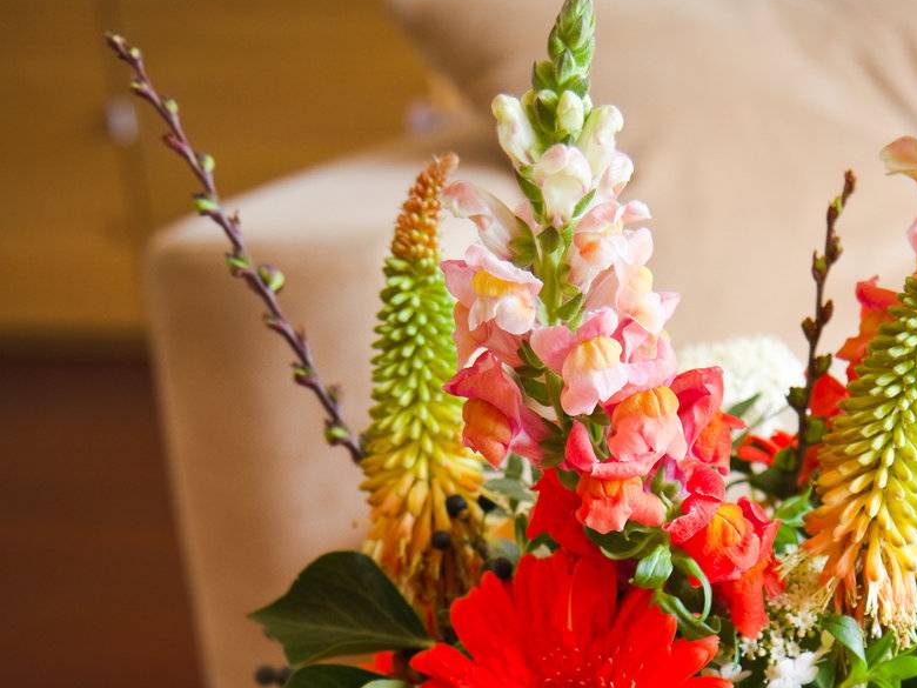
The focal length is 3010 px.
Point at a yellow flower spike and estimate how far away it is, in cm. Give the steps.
Location: (419, 420)
Edges: (422, 171), (434, 630)
Apparent size = √((434 − 422)² + (630 − 171)²) = 459 px
Actual size ≈ 15.8 cm
Distance = focal length × actual size ÷ apparent size = 3010 × 15.8 ÷ 459 = 103.6 cm
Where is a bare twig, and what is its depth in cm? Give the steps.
Location: (238, 248)
Edges: (118, 34), (359, 462)
Apparent size = √((359 − 118)² + (462 − 34)²) = 491 px
Actual size ≈ 16.9 cm
Distance = focal length × actual size ÷ apparent size = 3010 × 16.9 ÷ 491 = 103.6 cm
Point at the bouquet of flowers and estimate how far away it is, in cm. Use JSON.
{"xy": [697, 668], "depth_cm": 96.7}
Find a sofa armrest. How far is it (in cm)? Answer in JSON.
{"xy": [268, 542], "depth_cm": 179.5}
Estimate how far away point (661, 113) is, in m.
1.947
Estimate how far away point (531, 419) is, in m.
0.978
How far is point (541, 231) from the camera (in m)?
0.949
